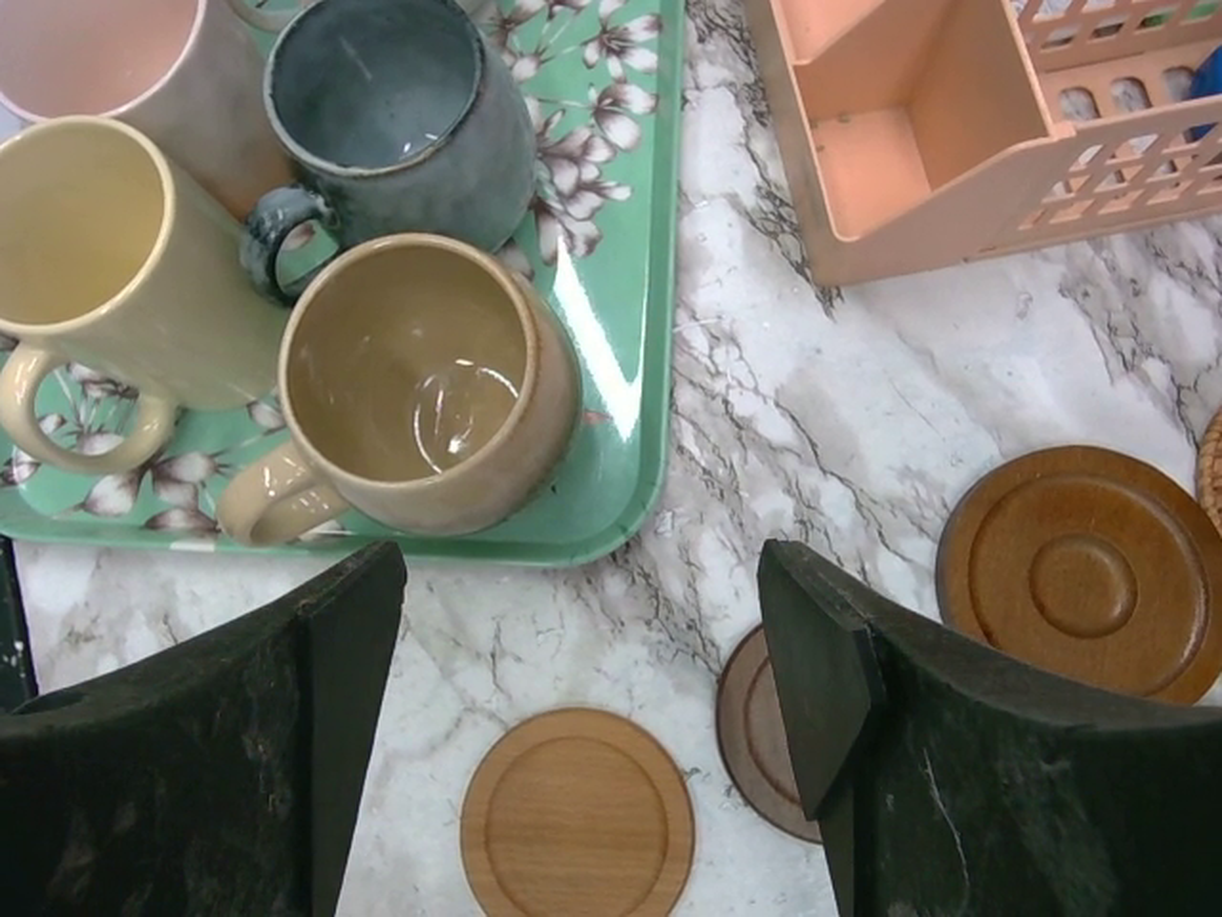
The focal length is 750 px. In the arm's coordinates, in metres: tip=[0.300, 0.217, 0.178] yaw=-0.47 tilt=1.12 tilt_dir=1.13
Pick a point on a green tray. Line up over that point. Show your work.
Green tray: at (596, 67)
Where the gripper would land: (616, 603)
Error right in the picture ≈ -0.005 m
Error up in the picture ≈ 0.251 m
Picture right, in the arm's axes = (cos(yaw), sin(yaw)) = (cos(-0.47), sin(-0.47)) = (0.892, -0.453)
Picture up, in the arm's axes = (-sin(yaw), cos(yaw)) = (0.453, 0.892)
Move = error right × picture right + error up × picture up = -0.005 × (0.892, -0.453) + 0.251 × (0.453, 0.892) = (0.109, 0.226) m
Goal = tip + move = (0.300, 0.217) + (0.109, 0.226) = (0.409, 0.443) m
Distance to move = √(0.109² + 0.226²) = 0.251 m
Lined up already (within 0.02 m)? 0.251 ≥ 0.02, so no
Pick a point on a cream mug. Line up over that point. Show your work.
Cream mug: at (430, 383)
Where the gripper would land: (616, 603)
Error right in the picture ≈ -0.073 m
Error up in the picture ≈ 0.087 m
Picture right, in the arm's axes = (cos(yaw), sin(yaw)) = (cos(-0.47), sin(-0.47)) = (0.892, -0.453)
Picture up, in the arm's axes = (-sin(yaw), cos(yaw)) = (0.453, 0.892)
Move = error right × picture right + error up × picture up = -0.073 × (0.892, -0.453) + 0.087 × (0.453, 0.892) = (-0.026, 0.111) m
Goal = tip + move = (0.300, 0.217) + (-0.026, 0.111) = (0.274, 0.328) m
Distance to move = √((-0.026)² + 0.111²) = 0.114 m
Lined up already (within 0.02 m)? 0.114 ≥ 0.02, so no
